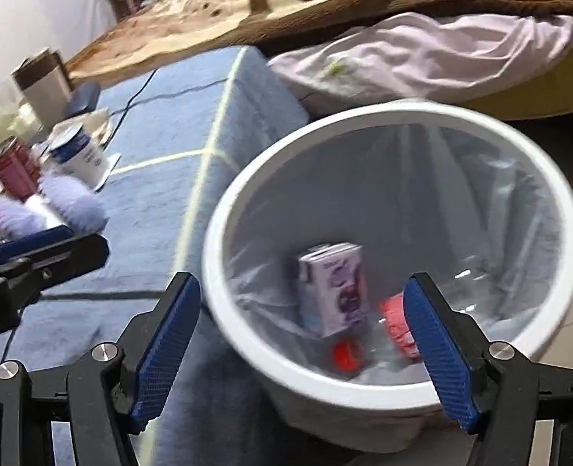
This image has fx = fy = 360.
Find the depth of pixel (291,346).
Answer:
about 25.9 centimeters
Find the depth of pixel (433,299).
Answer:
about 9.7 centimeters
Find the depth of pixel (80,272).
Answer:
about 15.3 centimeters
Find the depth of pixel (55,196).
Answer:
about 29.6 centimeters
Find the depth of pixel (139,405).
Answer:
about 6.8 centimeters
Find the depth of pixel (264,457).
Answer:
about 23.4 centimeters
